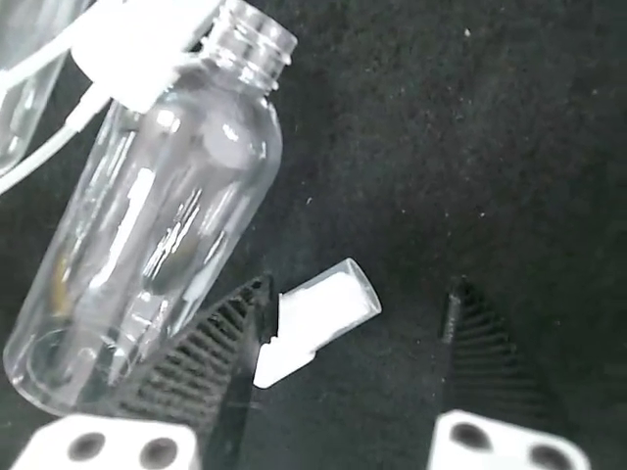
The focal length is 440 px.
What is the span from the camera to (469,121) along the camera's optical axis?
122 millimetres

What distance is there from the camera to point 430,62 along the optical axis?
0.12m

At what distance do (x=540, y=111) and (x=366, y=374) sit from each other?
9.3 centimetres

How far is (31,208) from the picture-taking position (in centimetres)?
15.0

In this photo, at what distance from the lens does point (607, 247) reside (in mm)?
124

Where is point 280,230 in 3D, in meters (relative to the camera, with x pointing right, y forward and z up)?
(-0.008, 0.137, 0.000)

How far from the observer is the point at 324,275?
13.7 cm

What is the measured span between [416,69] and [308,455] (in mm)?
130

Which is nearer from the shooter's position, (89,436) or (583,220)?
(89,436)

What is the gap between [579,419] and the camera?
13.7cm

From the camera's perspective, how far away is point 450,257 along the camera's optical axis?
13.1 centimetres

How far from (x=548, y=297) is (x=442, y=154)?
5.2 cm

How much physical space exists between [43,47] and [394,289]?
4.91 inches

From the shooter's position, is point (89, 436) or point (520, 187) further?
point (520, 187)

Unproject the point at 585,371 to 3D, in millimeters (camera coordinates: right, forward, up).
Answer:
(83, 133, -42)

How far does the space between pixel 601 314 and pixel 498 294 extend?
1.14 inches

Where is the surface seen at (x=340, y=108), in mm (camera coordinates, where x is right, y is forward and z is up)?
(9, 126, 35)

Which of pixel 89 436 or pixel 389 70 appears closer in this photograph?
pixel 89 436

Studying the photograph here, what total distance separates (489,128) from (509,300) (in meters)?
0.05

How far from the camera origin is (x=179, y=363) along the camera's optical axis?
0.10m

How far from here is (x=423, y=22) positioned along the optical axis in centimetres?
11.8
